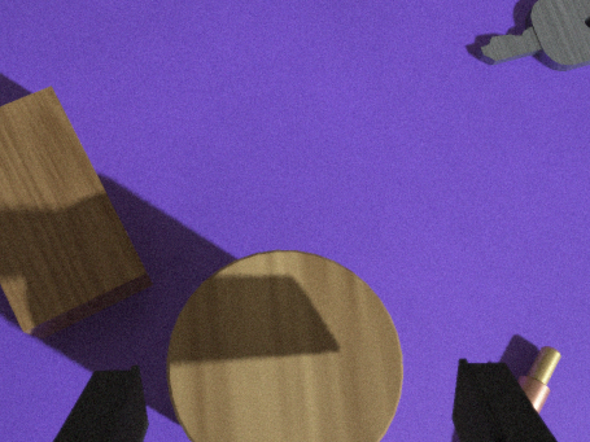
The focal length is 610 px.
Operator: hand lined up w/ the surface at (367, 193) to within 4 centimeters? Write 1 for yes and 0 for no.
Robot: 1
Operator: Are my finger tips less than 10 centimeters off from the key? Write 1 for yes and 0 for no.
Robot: 0
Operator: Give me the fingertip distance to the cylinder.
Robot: 1.7 centimeters
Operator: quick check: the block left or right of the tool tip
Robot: left
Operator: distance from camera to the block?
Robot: 14.6 centimeters
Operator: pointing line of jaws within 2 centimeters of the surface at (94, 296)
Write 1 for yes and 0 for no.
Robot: 0
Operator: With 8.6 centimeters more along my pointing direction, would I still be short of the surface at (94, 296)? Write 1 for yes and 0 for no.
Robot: 0
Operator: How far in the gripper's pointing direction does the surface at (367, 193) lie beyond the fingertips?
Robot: 8.8 centimeters
